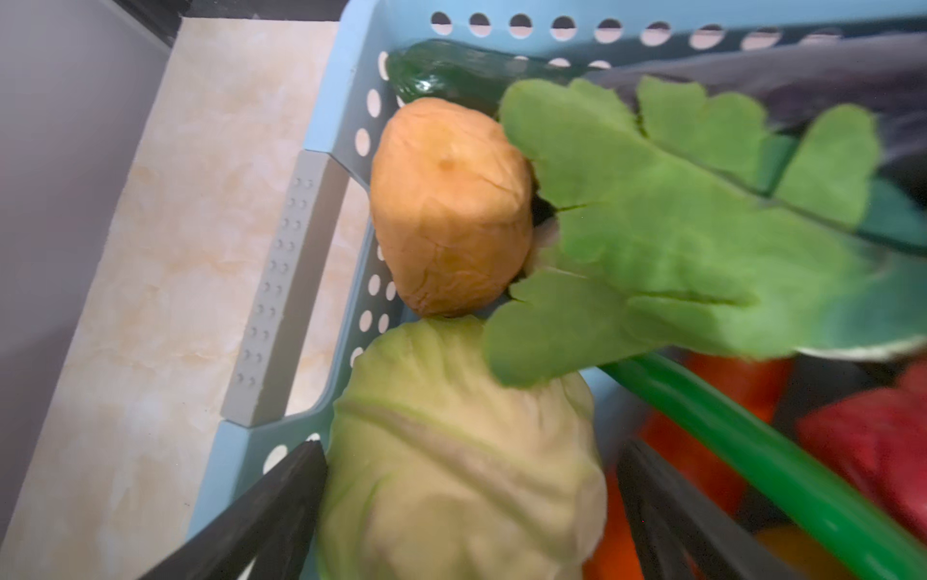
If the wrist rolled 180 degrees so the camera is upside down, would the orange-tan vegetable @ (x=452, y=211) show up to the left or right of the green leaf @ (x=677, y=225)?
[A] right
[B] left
[A] right

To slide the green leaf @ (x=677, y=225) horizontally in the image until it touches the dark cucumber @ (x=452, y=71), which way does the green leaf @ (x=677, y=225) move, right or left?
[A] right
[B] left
[B] left

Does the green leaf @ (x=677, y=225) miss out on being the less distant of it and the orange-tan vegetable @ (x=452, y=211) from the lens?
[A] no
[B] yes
[A] no

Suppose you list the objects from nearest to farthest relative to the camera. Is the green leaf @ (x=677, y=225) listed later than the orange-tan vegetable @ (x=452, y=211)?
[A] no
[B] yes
[A] no

